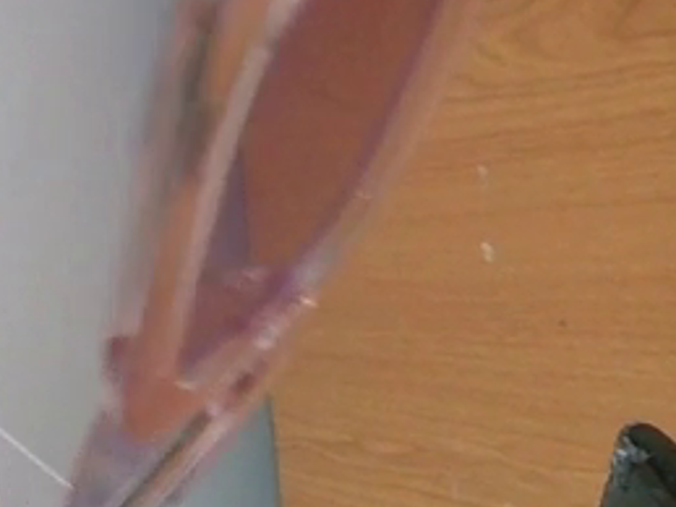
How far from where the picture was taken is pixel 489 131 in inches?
17.12

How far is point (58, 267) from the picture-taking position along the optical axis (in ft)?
2.132

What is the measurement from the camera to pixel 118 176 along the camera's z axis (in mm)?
670

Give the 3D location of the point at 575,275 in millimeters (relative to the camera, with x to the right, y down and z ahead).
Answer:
(91, 7, 402)

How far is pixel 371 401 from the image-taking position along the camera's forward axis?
0.541 metres

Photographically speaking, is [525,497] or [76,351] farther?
[76,351]

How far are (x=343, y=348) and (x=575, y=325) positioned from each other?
0.584 ft

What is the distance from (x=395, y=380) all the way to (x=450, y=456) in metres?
0.050

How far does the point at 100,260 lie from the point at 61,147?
3.04 inches

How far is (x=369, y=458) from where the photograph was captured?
0.547 metres

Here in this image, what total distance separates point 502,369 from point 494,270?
0.042m

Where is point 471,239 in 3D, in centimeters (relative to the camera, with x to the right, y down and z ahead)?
(5.8, -0.7, 45.5)

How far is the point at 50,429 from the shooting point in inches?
25.46

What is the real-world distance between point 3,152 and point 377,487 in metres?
0.306

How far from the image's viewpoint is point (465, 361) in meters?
0.467

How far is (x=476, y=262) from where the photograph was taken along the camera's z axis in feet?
1.486

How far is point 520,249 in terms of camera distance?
0.427 m

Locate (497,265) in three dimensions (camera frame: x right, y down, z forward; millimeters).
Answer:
(67, 4, 441)

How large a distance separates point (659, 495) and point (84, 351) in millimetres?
602
